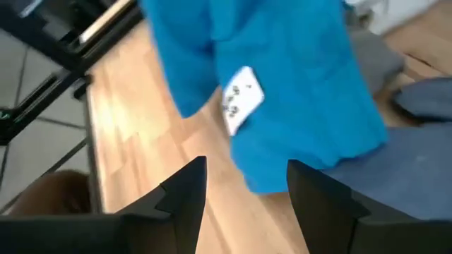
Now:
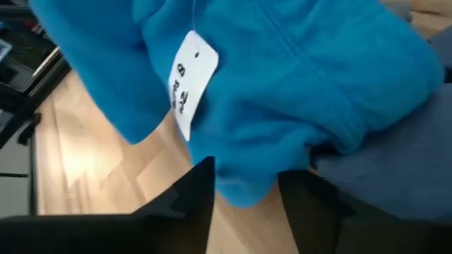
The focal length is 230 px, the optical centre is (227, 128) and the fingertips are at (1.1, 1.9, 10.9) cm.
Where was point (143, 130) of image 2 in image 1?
[192, 108]
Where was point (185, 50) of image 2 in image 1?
[241, 78]
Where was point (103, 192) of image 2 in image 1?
[153, 149]
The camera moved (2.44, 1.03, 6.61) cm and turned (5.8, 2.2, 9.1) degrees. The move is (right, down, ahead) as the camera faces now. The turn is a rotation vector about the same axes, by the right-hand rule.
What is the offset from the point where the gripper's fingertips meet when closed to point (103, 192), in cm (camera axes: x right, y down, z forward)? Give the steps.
Match in image 1: (153, 149)
Lens distortion: small
Corrected for the turn = (153, 149) rotated by (-5.8, -2.2, -9.1) degrees = (148, 186)
Parallax in x = 148 - 103 = 45 px
Pixels from centre = 148 - 227 = -79 px
Depth = (focal length * move right - pixels from centre * move ahead) / parallax = (230 * 2.44 - (-79) * 6.61) / 45 = (561.2 - (-522.19)) / 45 = 1083.39 / 45 = 24.1 cm
Right of the camera ≈ -13.2 cm
Down from the camera ≈ 6.8 cm
From the fingertips = (right, down, depth) - fingertips = (-13.2, 6.8, 24.1) - (1.1, 1.9, 10.9) = (-14.3, 4.9, 13.2) cm
Is that point where the fingertips would close? no
